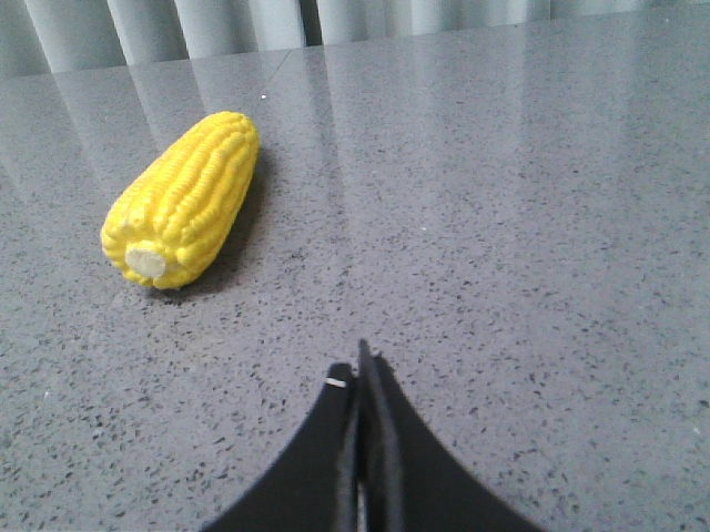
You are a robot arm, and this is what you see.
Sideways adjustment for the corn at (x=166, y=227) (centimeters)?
8.3 cm to the left
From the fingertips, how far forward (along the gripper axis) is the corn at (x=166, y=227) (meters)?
0.125 m
